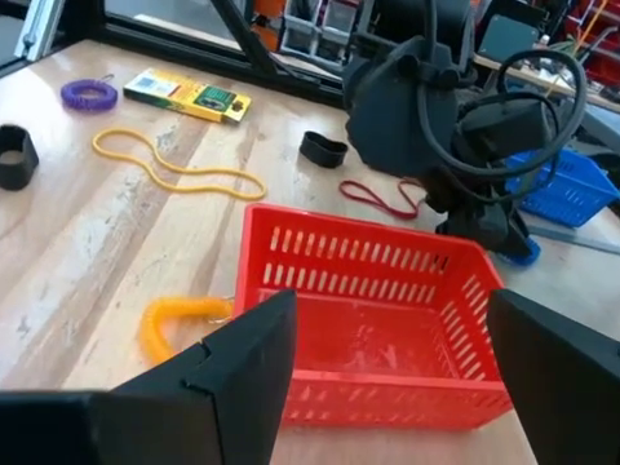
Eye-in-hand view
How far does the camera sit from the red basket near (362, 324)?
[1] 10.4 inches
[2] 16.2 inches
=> 1
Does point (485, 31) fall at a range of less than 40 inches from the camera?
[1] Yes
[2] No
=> 2
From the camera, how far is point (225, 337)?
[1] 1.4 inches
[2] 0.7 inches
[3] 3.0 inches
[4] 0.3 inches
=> 3
